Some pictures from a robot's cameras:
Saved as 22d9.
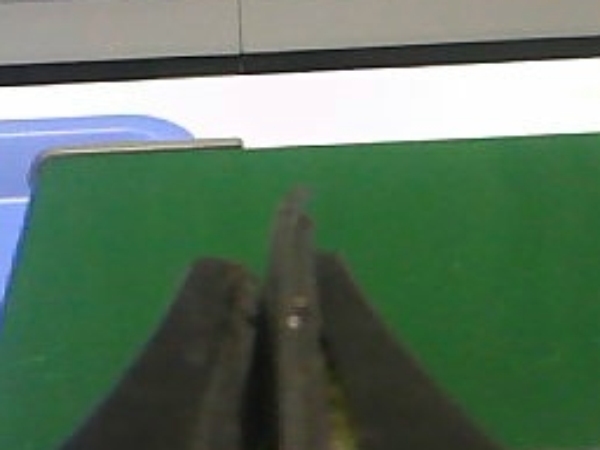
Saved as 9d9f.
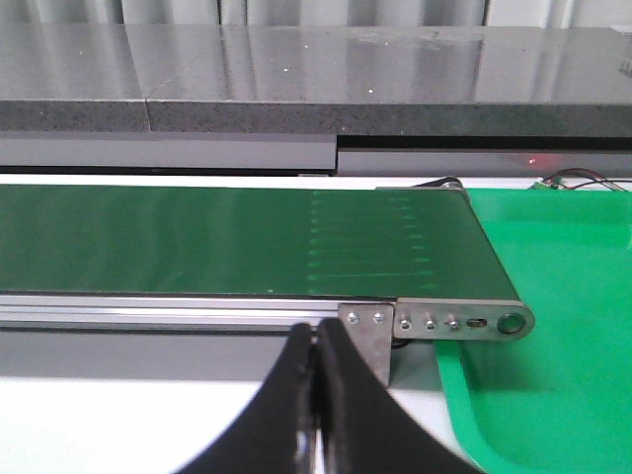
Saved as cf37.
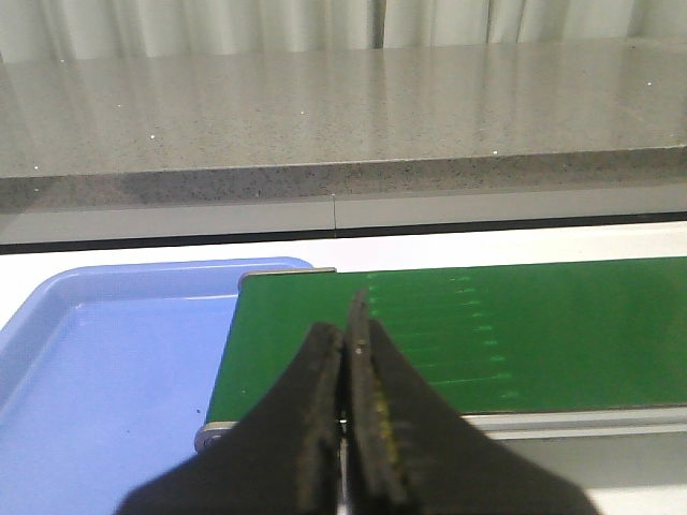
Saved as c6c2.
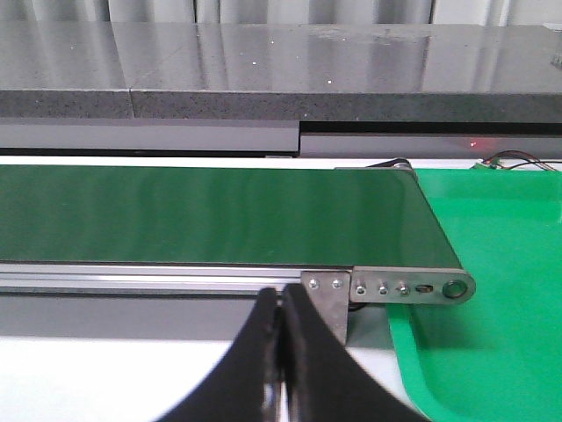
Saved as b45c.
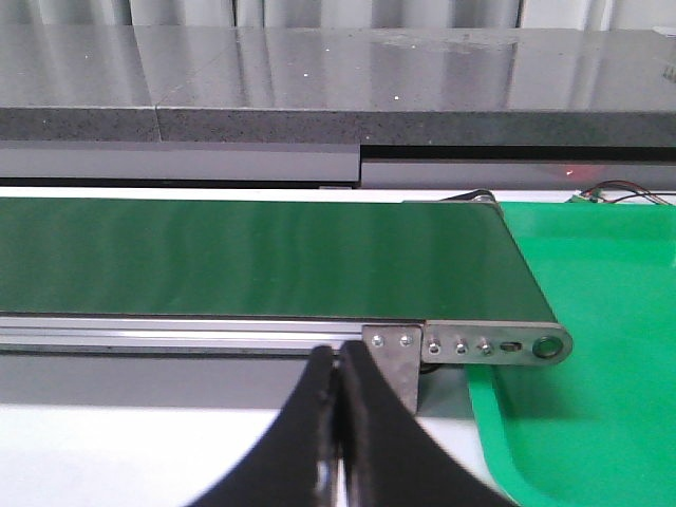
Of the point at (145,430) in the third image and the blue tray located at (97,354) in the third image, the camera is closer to the point at (145,430) in the third image.
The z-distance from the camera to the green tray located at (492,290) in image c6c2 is 37 cm.
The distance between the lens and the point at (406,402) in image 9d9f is 31 cm.
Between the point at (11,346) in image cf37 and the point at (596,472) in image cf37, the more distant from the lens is the point at (11,346) in image cf37.
